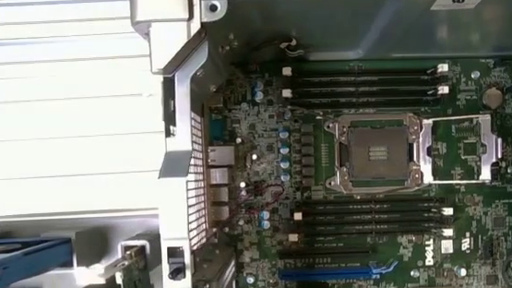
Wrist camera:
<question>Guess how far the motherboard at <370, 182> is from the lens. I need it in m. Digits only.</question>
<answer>0.357</answer>
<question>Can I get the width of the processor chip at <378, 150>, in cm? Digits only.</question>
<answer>5.7</answer>
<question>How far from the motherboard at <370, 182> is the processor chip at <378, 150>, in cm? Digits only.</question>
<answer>3.2</answer>
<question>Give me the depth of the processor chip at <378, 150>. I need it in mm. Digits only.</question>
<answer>355</answer>
